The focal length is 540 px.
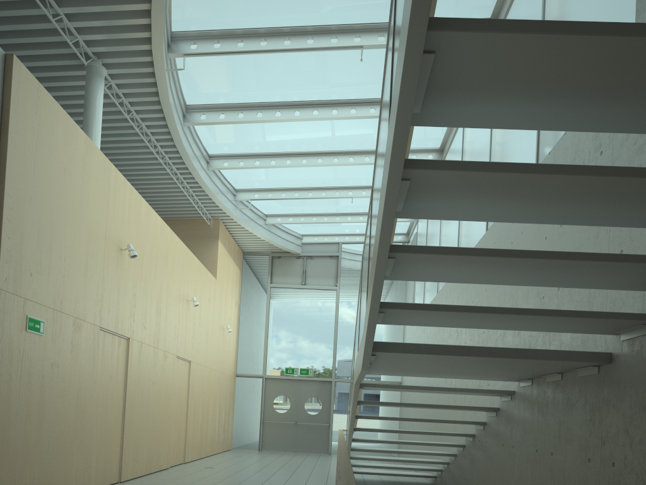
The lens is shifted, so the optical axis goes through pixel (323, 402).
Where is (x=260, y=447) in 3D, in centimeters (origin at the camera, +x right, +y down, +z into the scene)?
(-179, 126, 1524)

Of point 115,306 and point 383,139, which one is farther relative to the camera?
point 115,306

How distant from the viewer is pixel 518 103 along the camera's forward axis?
70.0 inches

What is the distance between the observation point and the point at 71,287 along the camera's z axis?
5.88m

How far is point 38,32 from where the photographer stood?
6.12 metres

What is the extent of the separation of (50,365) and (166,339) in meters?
3.67

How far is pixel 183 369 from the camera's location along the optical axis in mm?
10319

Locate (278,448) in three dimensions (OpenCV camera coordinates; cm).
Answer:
(-127, 128, 1531)

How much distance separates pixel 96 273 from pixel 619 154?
5516 millimetres

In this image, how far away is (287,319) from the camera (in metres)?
15.3

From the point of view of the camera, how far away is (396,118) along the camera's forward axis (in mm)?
1677

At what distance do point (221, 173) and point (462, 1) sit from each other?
6027mm

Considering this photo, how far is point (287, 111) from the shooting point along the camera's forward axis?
8.57m

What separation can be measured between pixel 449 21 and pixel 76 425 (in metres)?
5.80

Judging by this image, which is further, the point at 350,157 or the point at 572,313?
the point at 350,157

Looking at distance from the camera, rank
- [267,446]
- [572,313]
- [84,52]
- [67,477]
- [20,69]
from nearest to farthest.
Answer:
1. [572,313]
2. [20,69]
3. [67,477]
4. [84,52]
5. [267,446]

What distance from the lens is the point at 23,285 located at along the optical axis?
5.00 metres

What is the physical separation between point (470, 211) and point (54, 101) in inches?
197

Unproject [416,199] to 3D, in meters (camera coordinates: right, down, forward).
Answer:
(0.39, -0.84, 2.21)

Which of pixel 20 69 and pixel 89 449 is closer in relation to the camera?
pixel 20 69

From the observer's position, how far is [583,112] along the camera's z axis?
1.81m

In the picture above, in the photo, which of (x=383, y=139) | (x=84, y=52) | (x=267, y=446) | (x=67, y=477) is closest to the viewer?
(x=383, y=139)

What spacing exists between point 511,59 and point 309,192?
11334 millimetres
